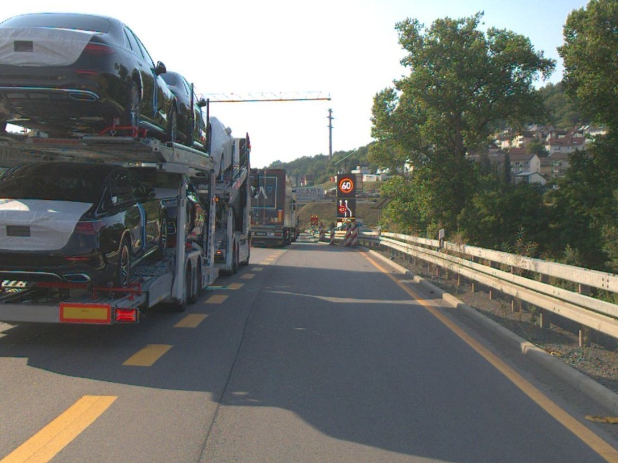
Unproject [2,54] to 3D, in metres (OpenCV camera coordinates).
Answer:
(-3.20, -1.76, 9.48)

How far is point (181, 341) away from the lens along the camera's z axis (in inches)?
430

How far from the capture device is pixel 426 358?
10.2 m

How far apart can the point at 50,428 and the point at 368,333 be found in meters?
6.36

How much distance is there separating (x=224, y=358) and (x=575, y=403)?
3.67 metres

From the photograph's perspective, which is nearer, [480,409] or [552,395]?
[480,409]

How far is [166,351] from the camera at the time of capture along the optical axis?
10106mm

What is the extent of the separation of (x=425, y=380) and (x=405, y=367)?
0.79 metres

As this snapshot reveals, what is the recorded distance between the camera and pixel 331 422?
22.7 ft

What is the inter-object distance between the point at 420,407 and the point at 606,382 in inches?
74.7

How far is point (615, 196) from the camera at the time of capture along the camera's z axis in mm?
78212

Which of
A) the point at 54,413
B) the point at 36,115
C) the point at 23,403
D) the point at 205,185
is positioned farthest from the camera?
the point at 205,185

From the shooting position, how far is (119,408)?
7073 millimetres

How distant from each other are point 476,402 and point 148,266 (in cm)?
661

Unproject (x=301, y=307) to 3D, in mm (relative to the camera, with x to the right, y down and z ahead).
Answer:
(-139, 1216, 15406)

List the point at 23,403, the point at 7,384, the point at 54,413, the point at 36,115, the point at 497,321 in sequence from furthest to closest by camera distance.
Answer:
the point at 497,321 → the point at 36,115 → the point at 7,384 → the point at 23,403 → the point at 54,413

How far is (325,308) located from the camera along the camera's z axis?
1542 centimetres

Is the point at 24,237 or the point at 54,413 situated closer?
the point at 54,413

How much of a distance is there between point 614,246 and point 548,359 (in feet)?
242

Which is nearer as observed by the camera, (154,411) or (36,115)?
(154,411)

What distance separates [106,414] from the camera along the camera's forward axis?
22.5 ft

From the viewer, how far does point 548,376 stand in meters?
9.05

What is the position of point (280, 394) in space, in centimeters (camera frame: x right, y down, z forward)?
(-25, 133, 787)
